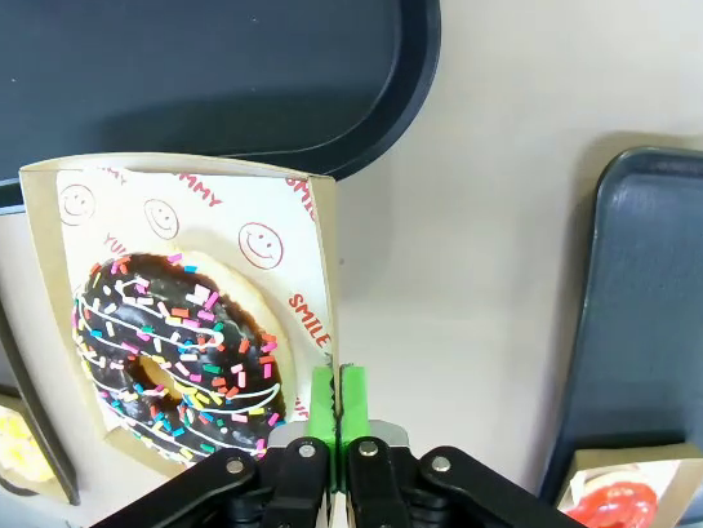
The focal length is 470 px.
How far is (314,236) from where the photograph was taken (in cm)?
13.6

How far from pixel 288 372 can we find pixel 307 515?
0.245 ft

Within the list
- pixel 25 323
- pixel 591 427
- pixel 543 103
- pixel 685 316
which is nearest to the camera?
pixel 543 103

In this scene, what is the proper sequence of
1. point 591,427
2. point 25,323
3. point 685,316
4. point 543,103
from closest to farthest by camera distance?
point 543,103 < point 685,316 < point 591,427 < point 25,323

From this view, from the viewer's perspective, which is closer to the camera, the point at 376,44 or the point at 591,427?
the point at 376,44

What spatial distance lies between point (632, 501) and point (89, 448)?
20.76 inches

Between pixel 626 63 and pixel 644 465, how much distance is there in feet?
0.92

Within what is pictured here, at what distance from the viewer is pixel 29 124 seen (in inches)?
11.22

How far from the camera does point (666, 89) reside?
213 millimetres

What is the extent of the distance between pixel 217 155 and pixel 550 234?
20.5cm

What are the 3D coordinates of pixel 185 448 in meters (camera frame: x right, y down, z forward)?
(-0.064, 0.072, 0.165)

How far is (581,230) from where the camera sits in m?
0.26

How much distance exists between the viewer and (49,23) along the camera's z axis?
0.25 meters

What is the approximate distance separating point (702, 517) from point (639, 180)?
1.258 ft

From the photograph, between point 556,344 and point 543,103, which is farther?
point 556,344

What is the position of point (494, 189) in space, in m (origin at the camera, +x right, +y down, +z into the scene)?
(0.081, -0.042, 0.256)

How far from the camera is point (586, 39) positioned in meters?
0.21

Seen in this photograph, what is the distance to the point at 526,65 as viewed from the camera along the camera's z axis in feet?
0.74

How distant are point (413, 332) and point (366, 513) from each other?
224mm

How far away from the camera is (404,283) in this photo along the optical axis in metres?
0.29

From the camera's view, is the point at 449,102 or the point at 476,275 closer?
the point at 449,102

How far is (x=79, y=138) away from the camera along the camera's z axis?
0.922 feet

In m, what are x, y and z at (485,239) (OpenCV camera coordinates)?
(0.079, -0.014, 0.268)
